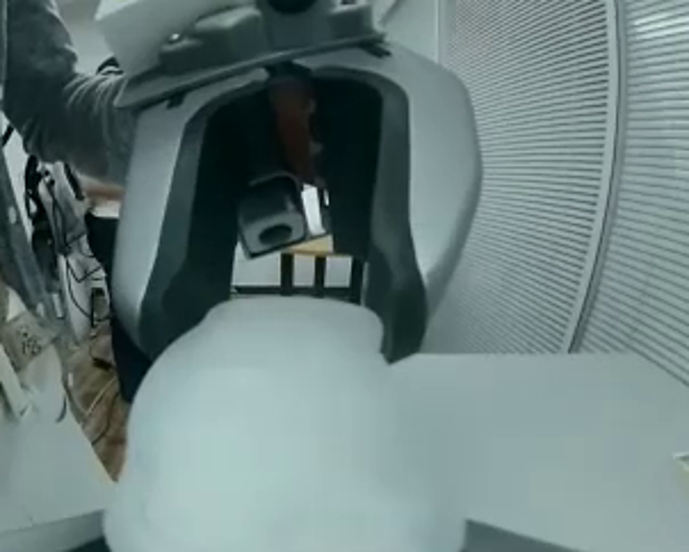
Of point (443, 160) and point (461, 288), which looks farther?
point (461, 288)

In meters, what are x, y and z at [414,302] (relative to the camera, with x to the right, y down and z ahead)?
(0.013, 0.005, 0.065)

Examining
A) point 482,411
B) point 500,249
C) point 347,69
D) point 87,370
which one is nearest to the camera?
point 347,69

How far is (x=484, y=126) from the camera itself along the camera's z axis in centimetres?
145.9

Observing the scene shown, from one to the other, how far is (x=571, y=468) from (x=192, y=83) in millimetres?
516

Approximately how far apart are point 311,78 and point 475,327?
1554 mm

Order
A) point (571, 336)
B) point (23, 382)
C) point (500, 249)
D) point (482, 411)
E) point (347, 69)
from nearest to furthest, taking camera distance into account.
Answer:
point (347, 69) → point (23, 382) → point (482, 411) → point (571, 336) → point (500, 249)

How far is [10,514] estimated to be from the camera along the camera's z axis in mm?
86

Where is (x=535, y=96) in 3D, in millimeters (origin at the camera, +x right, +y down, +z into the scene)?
(687, -641, 1150)

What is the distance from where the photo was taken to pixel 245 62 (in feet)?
0.369

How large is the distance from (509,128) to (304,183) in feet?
4.698

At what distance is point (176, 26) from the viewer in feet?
0.369

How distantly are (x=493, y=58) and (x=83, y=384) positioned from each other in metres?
2.531

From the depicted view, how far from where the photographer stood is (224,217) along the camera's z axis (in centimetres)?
10.9

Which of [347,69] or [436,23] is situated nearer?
[347,69]

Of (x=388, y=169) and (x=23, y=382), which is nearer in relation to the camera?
(x=388, y=169)

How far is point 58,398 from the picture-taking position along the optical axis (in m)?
0.168

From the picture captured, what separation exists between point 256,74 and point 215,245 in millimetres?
64

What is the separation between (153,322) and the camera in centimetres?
6.5

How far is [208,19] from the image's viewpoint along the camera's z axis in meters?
0.109

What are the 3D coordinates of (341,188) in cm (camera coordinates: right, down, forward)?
(-0.1, -3.5, 13.9)

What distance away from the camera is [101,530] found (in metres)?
0.055

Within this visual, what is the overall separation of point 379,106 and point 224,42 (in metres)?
0.061
